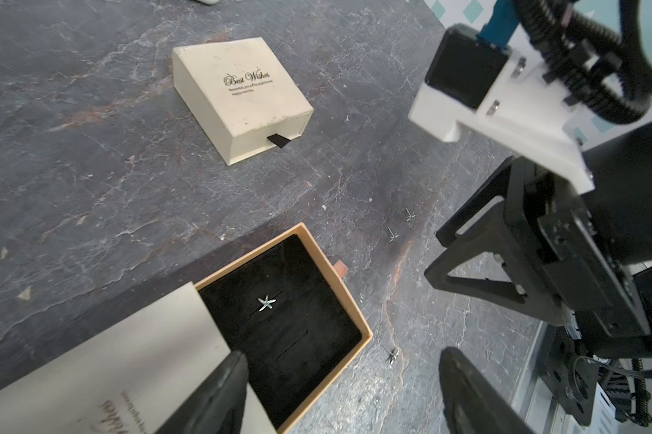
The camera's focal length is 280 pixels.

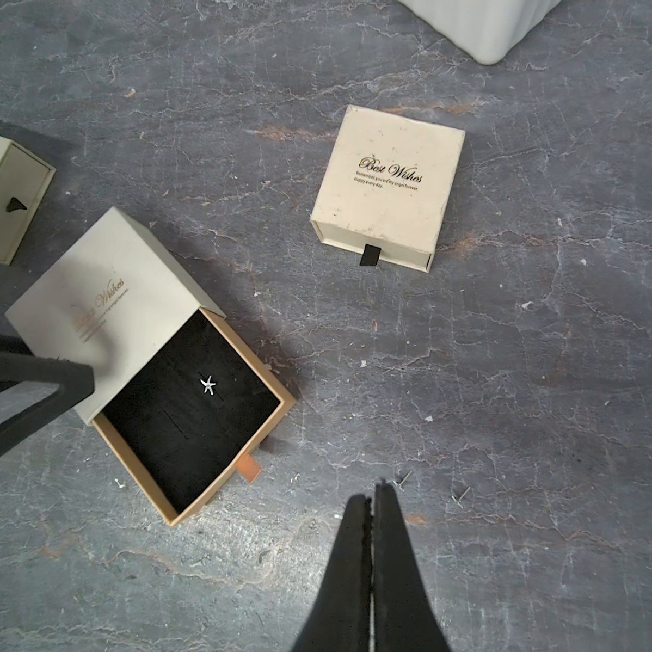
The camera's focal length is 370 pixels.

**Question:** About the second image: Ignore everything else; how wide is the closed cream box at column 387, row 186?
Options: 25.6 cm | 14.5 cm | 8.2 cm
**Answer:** 8.2 cm

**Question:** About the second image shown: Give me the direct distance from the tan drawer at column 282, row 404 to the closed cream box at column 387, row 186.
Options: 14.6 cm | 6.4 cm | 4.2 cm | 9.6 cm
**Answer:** 14.6 cm

